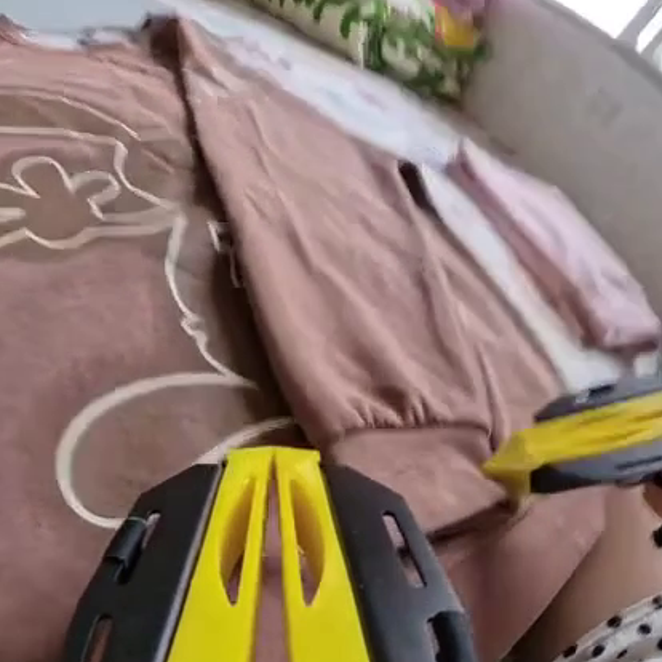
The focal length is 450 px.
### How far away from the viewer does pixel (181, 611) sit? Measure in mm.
Its depth is about 64 mm.

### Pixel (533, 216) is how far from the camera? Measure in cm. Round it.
It's about 63 cm away.

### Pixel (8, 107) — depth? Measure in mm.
About 267 mm from the camera.

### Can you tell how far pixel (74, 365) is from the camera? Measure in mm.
It's 159 mm away.

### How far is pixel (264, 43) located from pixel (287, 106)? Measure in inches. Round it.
Straight line: 19 in.

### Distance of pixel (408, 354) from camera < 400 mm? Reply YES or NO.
YES

